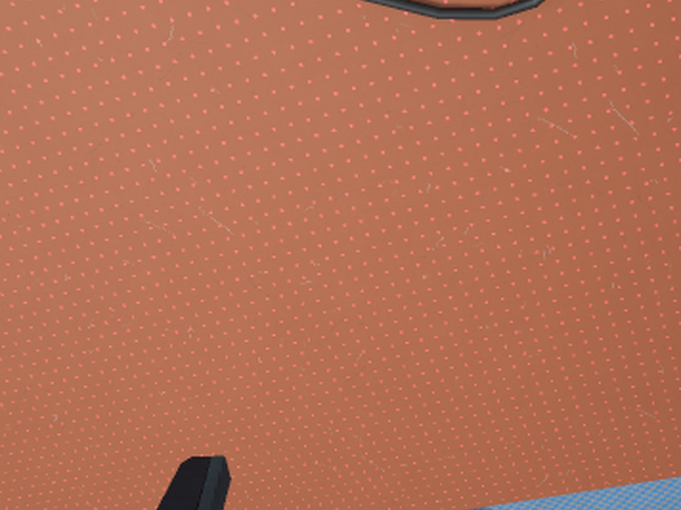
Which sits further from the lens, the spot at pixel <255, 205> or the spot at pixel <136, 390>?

The spot at pixel <136, 390> is the more distant one.

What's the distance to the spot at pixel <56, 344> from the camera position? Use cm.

That's 56.4 centimeters.

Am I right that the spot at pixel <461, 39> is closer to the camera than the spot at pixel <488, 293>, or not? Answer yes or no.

Yes.

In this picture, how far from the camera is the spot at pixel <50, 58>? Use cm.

43.0 centimeters, roughly.

